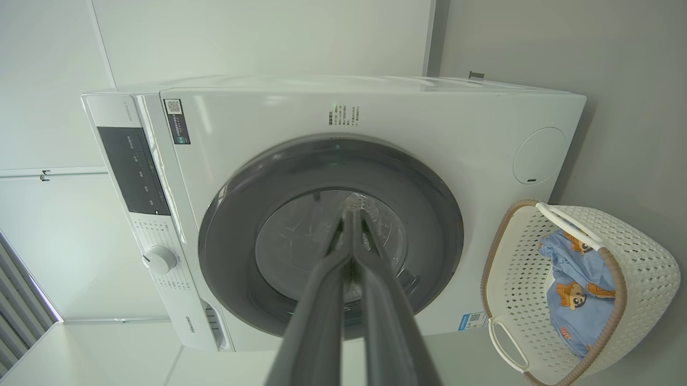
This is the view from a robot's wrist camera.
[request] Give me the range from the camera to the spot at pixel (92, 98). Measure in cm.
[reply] Roughly 33.6cm.
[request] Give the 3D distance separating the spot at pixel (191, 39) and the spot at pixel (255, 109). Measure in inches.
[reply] Roughly 30.8in.
